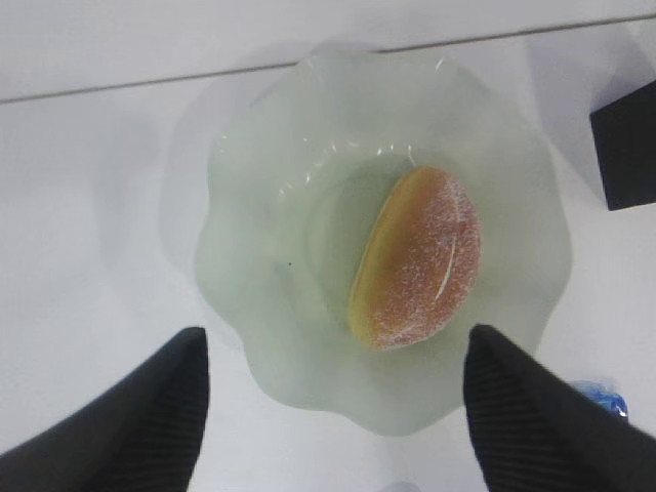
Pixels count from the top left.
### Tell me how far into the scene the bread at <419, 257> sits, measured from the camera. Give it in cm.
27.2 centimetres

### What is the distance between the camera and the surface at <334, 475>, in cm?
32.3 centimetres

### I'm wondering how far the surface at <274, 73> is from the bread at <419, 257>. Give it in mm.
161 millimetres

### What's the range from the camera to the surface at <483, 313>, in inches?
12.4 inches

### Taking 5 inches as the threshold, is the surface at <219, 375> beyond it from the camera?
yes

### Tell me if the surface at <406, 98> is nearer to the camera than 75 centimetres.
yes

